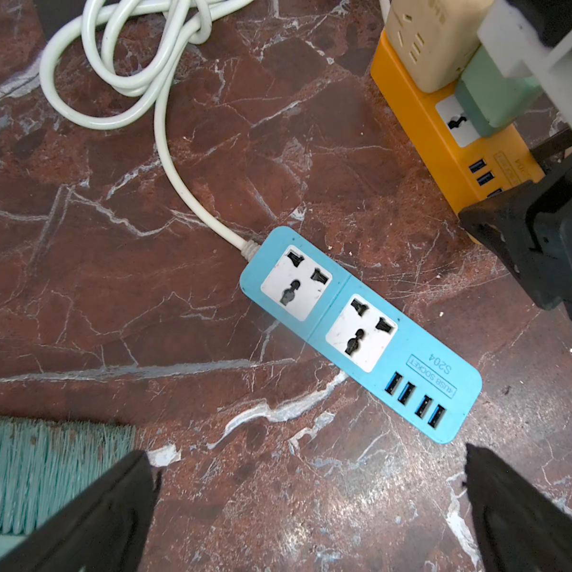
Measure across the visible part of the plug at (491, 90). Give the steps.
Physical size ≈ 4.4 cm
Edge pixels: (467, 65), (517, 117)
Size in pixels = √((517 − 467)² + (117 − 65)²) = 72 px
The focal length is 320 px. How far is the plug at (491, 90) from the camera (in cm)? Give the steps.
Depth = focal length × physical size / size in pixels = 320 × 4.4 / 72 = 19.6 cm
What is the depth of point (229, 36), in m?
0.253
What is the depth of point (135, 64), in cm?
24.6
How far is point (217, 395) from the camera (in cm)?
21.7
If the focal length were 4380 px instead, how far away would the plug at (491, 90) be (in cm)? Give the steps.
Depth = focal length × physical size / size in pixels = 4380 × 4.4 / 72 = 267.7 cm
